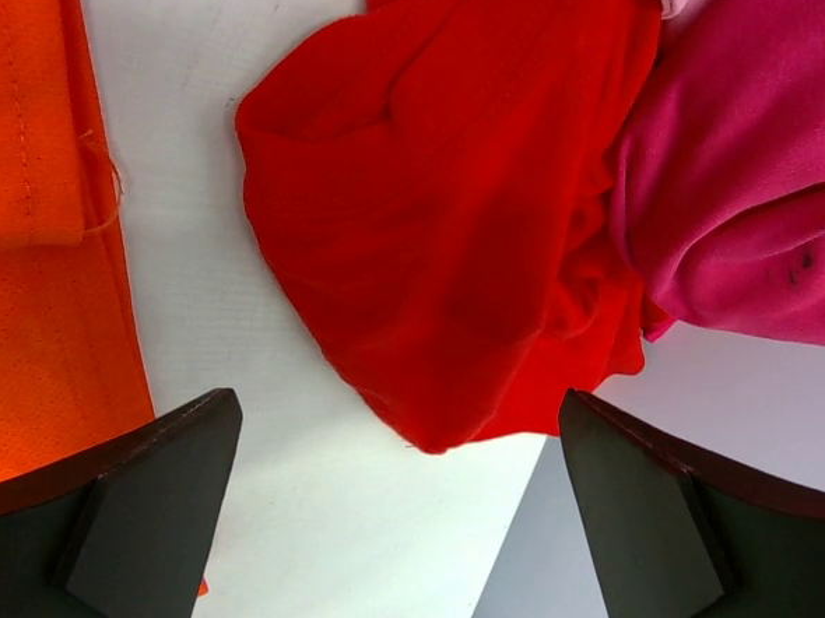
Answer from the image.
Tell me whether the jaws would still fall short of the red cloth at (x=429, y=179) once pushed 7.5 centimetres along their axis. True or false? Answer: False.
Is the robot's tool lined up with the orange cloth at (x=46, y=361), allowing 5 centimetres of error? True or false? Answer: False.
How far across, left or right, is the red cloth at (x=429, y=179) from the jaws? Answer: Right by 0.9 centimetres.
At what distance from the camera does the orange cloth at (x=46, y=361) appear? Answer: Approx. 13.8 centimetres.
